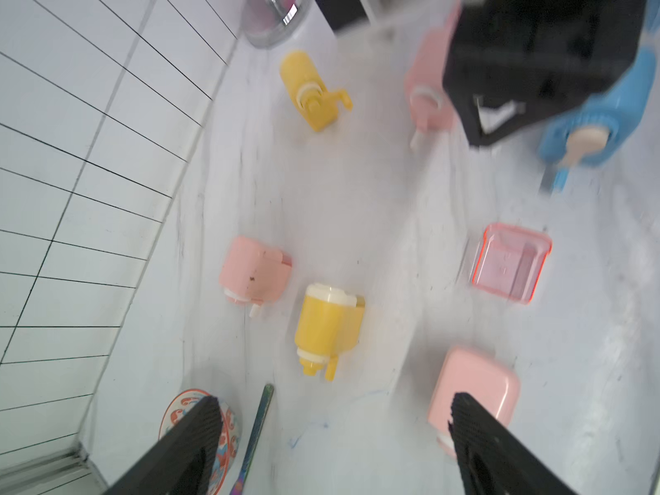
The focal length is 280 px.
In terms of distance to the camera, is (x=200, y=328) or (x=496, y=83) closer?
(x=496, y=83)

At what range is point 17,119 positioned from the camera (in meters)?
0.352

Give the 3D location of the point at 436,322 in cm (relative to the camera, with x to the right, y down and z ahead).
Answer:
(11.4, 7.5, 30.2)

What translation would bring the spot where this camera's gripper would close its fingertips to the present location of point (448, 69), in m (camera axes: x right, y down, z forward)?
(0.059, -0.130, 0.039)

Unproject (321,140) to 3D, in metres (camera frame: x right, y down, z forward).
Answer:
(-0.013, -0.146, 0.404)

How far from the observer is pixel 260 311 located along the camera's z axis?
38.6cm

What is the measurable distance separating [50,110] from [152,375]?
39.4cm

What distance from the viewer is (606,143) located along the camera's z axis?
236mm

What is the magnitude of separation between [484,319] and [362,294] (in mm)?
128

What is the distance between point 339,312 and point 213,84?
1.609 ft

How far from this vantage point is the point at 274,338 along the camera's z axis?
370 mm

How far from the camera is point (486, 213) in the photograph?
0.305m

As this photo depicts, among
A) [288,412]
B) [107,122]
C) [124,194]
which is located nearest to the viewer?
[288,412]

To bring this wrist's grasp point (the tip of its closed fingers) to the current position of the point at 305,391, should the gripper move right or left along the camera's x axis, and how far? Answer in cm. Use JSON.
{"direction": "left", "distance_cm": 2.7}

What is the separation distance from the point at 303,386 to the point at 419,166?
29.1 cm

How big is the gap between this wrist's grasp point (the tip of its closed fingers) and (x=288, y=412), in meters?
0.289

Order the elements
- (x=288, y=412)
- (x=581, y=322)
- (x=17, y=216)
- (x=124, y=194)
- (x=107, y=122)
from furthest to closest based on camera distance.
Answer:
1. (x=124, y=194)
2. (x=107, y=122)
3. (x=17, y=216)
4. (x=288, y=412)
5. (x=581, y=322)

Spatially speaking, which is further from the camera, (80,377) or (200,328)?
(80,377)

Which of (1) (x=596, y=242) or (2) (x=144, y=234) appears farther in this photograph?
(2) (x=144, y=234)

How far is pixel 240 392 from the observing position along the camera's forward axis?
1.222 feet

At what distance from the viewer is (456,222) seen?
0.314m

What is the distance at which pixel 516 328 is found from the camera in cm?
27.6

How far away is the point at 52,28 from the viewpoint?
35.5 centimetres

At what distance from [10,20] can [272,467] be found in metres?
0.603

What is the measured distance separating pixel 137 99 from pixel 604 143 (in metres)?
0.613

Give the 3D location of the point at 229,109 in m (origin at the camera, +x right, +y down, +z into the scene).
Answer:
(-0.181, -0.231, 0.491)

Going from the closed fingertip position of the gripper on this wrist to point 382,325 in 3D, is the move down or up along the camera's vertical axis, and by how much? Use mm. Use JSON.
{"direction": "down", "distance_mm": 33}
